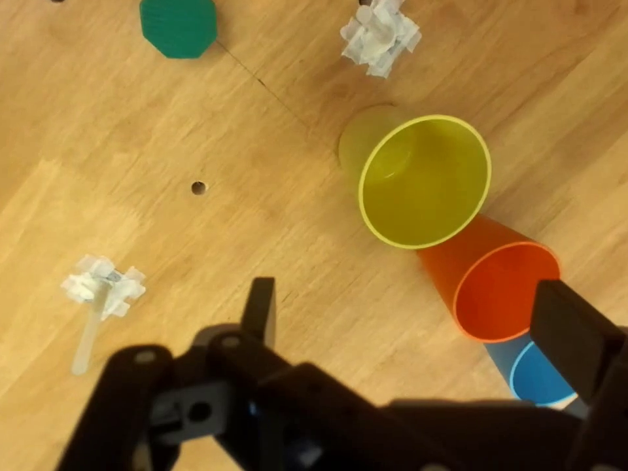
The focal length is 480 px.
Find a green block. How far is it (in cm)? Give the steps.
Pixel: (177, 20)
Opposite edges: (142, 29), (216, 29)
Size in the image = 216 − 142 = 74 px
Physical size ≈ 3.6 cm
Distance = focal length × physical size / size in the image = 480 × 3.6 / 74 = 23.4 cm
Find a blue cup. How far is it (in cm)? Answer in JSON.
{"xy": [538, 384], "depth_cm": 38.1}
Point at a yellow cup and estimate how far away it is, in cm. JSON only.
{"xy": [413, 157], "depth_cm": 33.1}
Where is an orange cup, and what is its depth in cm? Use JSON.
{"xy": [497, 298], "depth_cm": 35.8}
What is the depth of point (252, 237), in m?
0.348
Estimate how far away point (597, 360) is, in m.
0.126
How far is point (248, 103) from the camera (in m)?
0.306
